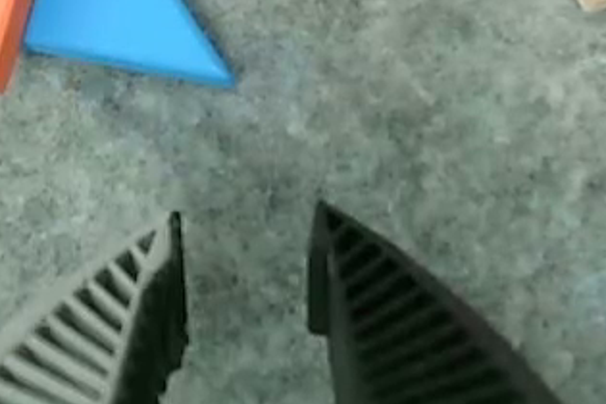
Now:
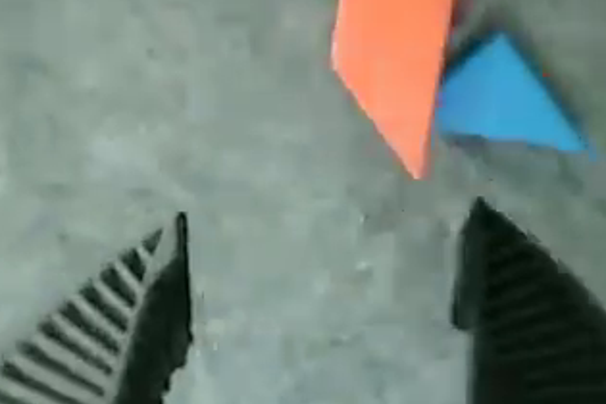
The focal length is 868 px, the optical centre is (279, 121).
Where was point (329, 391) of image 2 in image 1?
out of view
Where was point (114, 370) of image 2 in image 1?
on the gripper
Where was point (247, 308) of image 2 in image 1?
out of view
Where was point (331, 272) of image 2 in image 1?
out of view
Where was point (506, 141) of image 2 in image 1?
[135, 77]
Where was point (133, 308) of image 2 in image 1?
on the gripper
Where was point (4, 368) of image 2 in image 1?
on the gripper
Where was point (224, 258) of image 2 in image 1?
out of view
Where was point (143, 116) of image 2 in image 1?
out of view
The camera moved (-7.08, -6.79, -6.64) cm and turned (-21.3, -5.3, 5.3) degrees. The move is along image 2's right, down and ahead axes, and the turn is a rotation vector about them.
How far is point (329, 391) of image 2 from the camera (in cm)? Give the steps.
In image 1: out of view, so can't triangulate
Depth by eye ~ 22.8 cm
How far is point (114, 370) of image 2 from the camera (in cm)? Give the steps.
In image 1: it moves with the camera, so can't triangulate
Depth by eye ~ 9.5 cm
